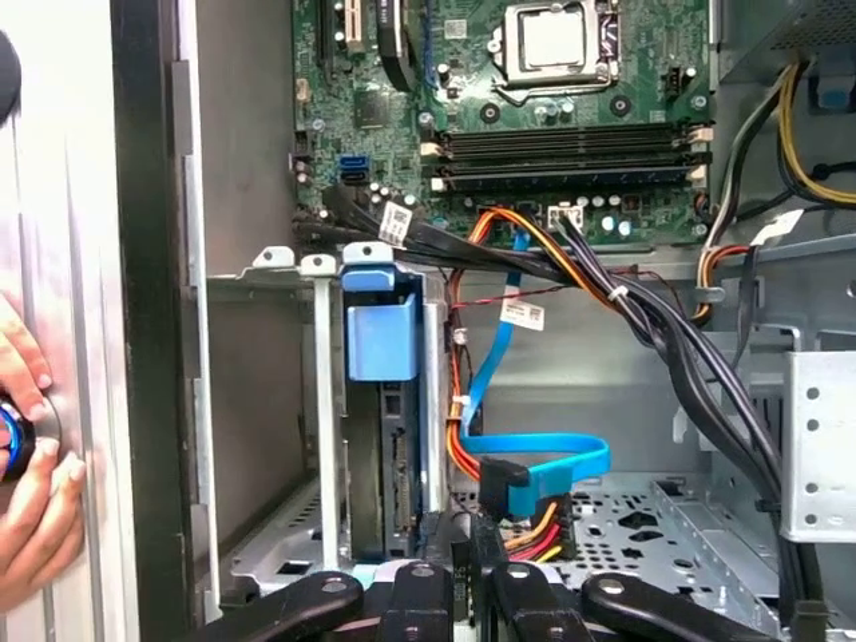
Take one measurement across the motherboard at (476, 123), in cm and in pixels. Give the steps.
Physical span: about 24.1 cm
Edge pixels: (296, 123), (709, 123)
Apparent span = 709 - 296 = 413 px
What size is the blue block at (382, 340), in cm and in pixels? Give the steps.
Physical span: about 2.6 cm
Edge pixels: (382, 305), (382, 380)
Apparent span = 380 - 305 = 75 px
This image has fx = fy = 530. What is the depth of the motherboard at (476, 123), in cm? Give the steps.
Depth = focal length * physical span / apparent span = 530 * 24.1 / 413 = 30.9 cm
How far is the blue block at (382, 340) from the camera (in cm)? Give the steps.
Depth = focal length * physical span / apparent span = 530 * 2.6 / 75 = 18.4 cm
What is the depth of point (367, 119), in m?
0.321
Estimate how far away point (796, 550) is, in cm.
18.7
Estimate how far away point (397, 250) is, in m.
0.264
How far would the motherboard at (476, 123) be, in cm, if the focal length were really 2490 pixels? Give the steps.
Depth = focal length * physical span / apparent span = 2490 * 24.1 / 413 = 145.3 cm
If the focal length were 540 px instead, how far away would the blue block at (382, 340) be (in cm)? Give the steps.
Depth = focal length * physical span / apparent span = 540 * 2.6 / 75 = 18.7 cm
